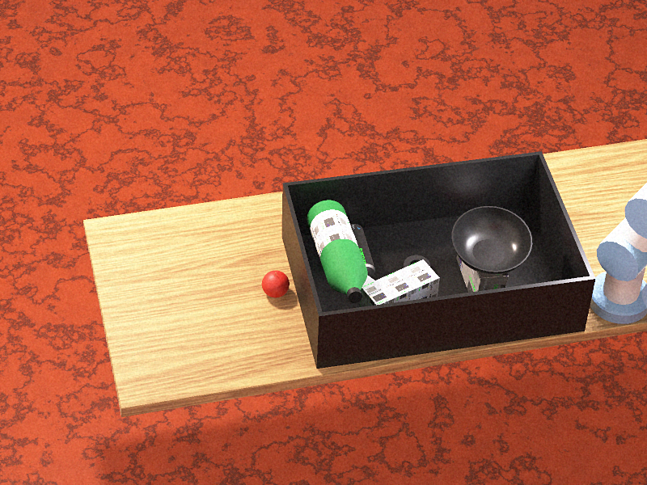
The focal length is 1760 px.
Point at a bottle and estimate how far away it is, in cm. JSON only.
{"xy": [337, 249], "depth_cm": 376.3}
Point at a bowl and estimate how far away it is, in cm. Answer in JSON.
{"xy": [492, 240], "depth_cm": 387.5}
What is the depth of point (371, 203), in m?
3.991
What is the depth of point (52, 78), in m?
5.341
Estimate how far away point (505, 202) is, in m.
4.081
